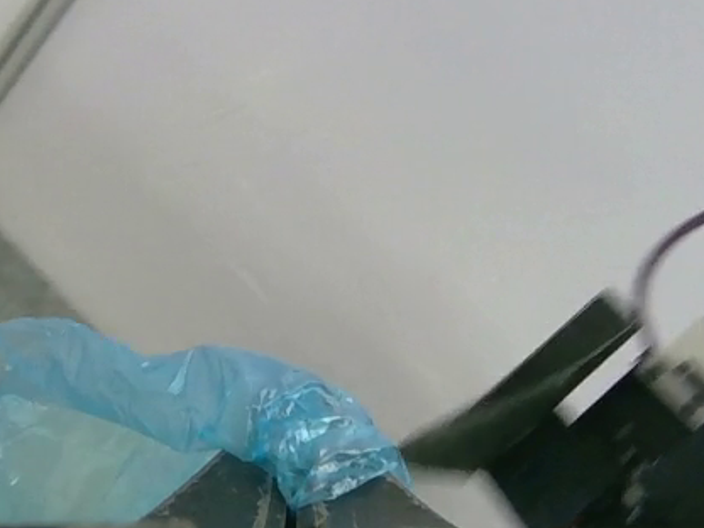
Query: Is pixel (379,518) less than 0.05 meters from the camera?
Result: no
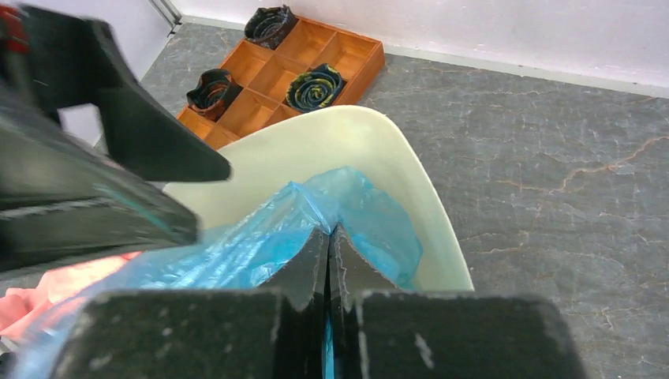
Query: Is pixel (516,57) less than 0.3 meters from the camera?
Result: no
